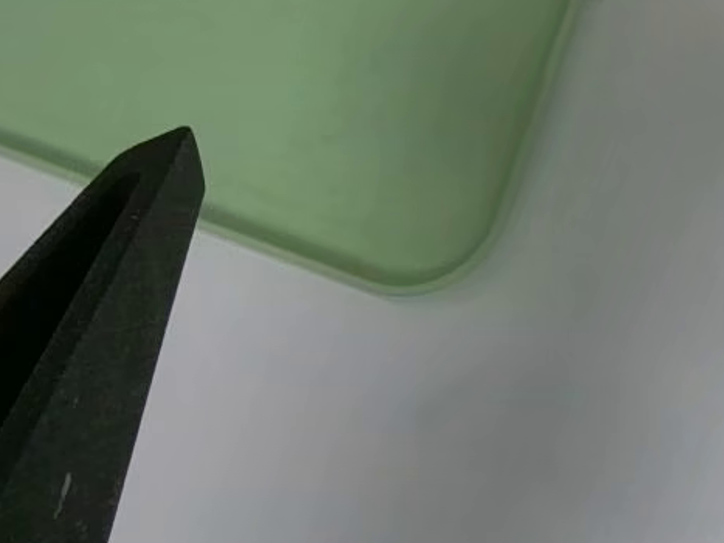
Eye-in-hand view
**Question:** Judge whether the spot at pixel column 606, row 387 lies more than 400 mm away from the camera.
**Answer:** Nope

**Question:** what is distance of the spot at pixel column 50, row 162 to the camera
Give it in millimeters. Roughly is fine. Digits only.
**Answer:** 378

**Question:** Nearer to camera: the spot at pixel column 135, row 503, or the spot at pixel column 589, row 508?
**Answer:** spot at pixel column 589, row 508

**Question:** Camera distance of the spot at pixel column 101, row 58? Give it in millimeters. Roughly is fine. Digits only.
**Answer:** 372

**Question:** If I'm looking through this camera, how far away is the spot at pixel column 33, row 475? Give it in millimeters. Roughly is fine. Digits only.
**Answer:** 80

